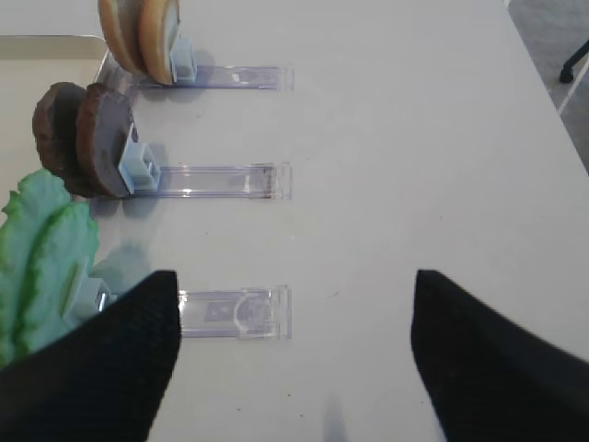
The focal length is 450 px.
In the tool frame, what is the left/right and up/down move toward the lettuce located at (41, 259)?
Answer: left: 13.7 centimetres / down: 4.8 centimetres
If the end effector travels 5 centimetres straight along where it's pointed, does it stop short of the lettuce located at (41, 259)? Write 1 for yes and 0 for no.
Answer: 1
